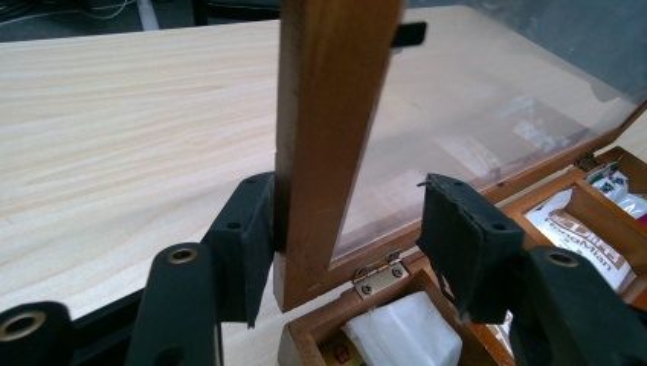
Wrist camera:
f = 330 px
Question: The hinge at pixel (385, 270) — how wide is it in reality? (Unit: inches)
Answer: 0.4in

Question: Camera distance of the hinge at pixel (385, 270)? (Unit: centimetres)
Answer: 13.8cm

